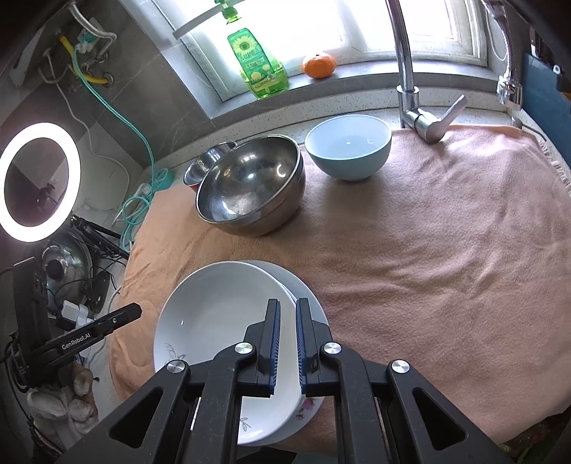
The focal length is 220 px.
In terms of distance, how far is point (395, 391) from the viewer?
53mm

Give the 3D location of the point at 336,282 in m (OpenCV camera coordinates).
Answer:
(0.051, 0.036, 0.221)

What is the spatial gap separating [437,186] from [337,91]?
0.321 m

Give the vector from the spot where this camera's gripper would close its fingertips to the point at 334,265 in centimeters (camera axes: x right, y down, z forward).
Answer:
(5.0, -1.9, 10.0)

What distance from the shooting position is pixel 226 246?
0.301 m

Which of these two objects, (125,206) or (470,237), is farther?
(125,206)

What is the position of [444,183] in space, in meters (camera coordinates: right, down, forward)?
(0.200, -0.082, 0.219)

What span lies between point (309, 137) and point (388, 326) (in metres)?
0.243

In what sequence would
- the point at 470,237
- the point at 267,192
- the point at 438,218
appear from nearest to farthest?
the point at 470,237 < the point at 438,218 < the point at 267,192

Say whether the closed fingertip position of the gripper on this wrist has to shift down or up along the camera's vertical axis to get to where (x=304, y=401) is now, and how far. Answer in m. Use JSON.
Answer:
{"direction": "down", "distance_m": 0.083}

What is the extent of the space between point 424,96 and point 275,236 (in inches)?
17.82

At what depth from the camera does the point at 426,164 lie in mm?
241

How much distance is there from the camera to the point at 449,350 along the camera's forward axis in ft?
0.477

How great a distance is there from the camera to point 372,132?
24.6cm

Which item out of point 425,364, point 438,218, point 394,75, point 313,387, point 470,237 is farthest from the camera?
point 394,75

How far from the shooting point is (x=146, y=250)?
1.265ft

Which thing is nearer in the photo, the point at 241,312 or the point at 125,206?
the point at 241,312

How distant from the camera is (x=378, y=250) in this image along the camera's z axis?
0.720 ft

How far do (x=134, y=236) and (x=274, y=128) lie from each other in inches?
19.12

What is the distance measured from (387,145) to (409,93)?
144 mm

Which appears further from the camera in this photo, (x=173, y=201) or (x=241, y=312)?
(x=173, y=201)

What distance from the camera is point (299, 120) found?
18.04 inches

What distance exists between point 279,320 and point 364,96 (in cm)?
48.4

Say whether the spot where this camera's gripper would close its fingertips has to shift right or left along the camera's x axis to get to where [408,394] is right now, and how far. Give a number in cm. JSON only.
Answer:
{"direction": "right", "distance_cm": 3.6}

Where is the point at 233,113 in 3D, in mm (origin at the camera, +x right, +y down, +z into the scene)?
(-134, -335, 462)

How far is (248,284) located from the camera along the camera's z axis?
0.212 m

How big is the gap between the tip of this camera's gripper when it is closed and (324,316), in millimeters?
70
